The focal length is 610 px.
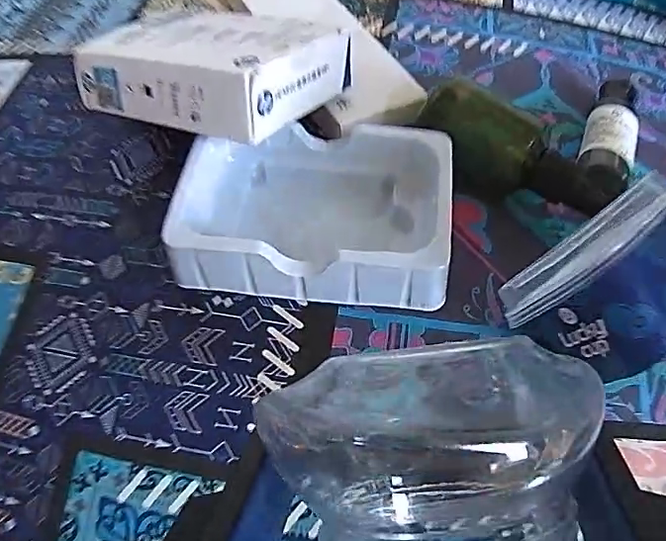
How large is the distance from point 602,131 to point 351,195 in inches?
4.81

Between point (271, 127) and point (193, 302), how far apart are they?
75 millimetres

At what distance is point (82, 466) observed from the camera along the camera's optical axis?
0.20m

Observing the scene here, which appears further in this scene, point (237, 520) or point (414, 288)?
point (414, 288)

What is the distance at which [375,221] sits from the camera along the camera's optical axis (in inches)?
10.01

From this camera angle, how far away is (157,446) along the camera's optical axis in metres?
0.21

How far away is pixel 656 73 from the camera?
0.33 meters

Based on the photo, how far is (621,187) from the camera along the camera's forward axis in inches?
9.75

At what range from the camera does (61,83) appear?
0.32 metres

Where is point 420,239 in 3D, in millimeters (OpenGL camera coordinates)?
(33, 12, -229)

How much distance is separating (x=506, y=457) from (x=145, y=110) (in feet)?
0.72

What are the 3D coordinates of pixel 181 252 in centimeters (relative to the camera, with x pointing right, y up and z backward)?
(-5.7, 0.7, -22.2)

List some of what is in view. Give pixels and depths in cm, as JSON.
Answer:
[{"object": "white plastic tray", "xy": [314, 225], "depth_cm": 25.4}, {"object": "zip pouch", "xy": [616, 275], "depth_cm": 17.3}, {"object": "white carton", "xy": [215, 72], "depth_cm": 22.0}]

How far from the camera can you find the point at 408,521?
96mm

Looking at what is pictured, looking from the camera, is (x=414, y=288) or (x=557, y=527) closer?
(x=557, y=527)

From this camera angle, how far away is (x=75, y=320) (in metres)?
0.23

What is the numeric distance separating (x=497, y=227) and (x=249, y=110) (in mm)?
117

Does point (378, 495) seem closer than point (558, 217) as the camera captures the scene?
Yes
